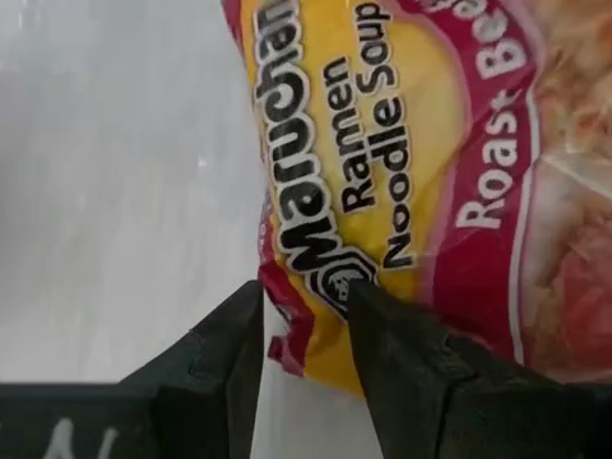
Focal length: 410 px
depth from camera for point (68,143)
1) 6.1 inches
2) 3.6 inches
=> 1
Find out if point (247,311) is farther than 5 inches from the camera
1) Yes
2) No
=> 2
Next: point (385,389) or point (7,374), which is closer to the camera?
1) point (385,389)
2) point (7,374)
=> 1
